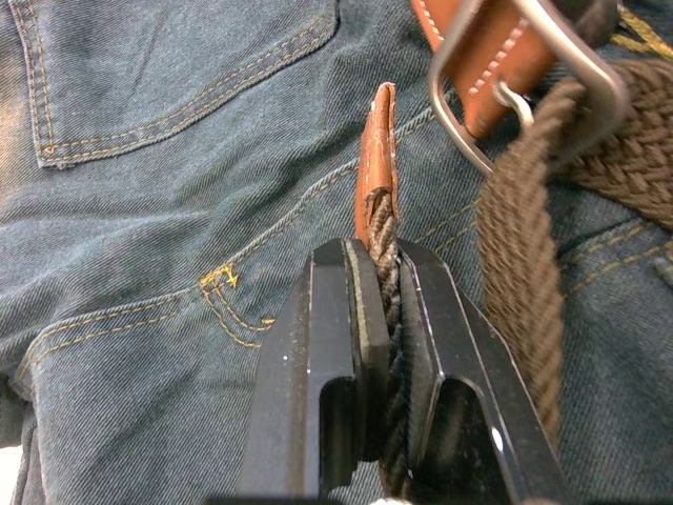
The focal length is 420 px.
far object the spot at 600,161 vs the spot at 163,170: the spot at 163,170
which nearer the braided belt at 522,284 vs the spot at 219,20: the braided belt at 522,284
farther item, the spot at 383,472 vs the spot at 75,77: the spot at 75,77
farther item, the spot at 575,121 vs the spot at 387,390: the spot at 575,121
the braided belt at 522,284 → the spot at 163,170 length: 6.0 inches
measured distance the spot at 219,20 to the spot at 575,121: 6.3 inches
estimated 3D distance, the spot at 387,390 to the spot at 600,161: 2.8 inches
